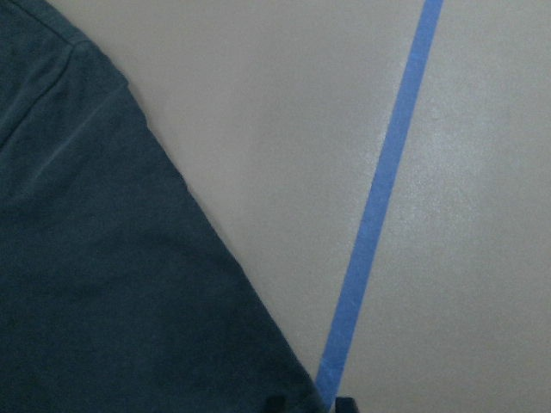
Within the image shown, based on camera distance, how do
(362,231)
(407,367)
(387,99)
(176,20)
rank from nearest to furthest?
(407,367), (362,231), (387,99), (176,20)

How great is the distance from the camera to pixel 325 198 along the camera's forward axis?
7.60 inches

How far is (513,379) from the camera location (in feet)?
0.520

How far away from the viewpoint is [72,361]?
0.171 m

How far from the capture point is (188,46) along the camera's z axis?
0.769 ft

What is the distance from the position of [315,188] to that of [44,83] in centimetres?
16.6

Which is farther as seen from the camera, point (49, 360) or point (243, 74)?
point (243, 74)

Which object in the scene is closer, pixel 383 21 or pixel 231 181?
pixel 231 181

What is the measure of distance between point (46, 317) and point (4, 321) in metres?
0.020

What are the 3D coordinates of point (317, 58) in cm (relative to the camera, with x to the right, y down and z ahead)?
(2.3, -8.2, 22.4)

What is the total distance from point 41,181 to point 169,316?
10.0cm

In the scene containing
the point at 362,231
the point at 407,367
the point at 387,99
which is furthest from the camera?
the point at 387,99

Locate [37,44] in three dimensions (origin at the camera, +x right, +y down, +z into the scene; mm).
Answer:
(-144, -97, 239)

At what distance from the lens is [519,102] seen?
0.204m

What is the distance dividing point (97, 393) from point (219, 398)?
52 mm

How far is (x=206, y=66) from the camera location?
0.228 metres

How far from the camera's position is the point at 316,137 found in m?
0.206

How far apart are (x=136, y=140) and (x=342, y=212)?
0.369ft

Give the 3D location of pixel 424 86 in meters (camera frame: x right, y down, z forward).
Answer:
(0.079, -0.063, 0.212)

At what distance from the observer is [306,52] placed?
0.742 ft

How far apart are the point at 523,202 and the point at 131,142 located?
19.4cm

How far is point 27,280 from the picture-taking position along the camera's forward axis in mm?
186

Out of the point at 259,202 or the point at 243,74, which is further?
the point at 243,74
